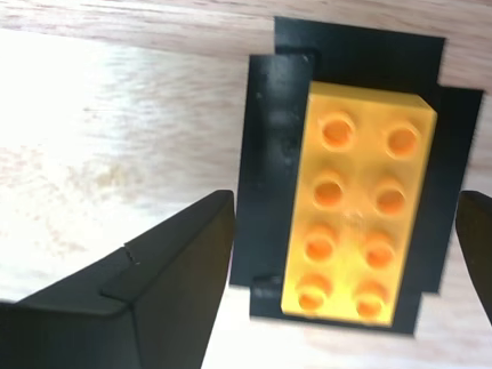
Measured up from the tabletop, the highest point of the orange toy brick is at 2.6 cm.
